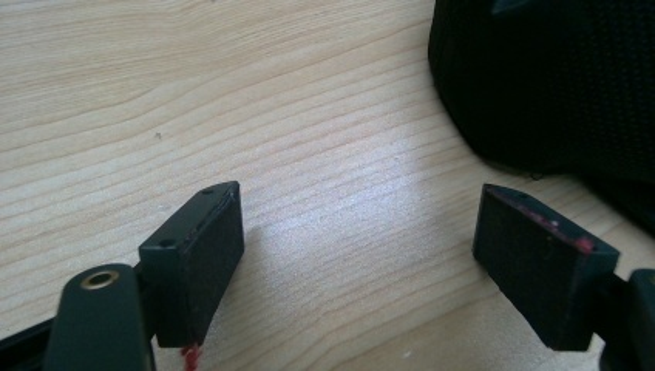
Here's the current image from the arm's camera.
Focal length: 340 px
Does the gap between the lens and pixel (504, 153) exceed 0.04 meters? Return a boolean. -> True
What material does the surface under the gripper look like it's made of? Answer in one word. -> Wood
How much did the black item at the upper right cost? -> The photo doesn't show what it cost, so I can't tell.
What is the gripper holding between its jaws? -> It isn't holding anything; the space between its jaws is empty.
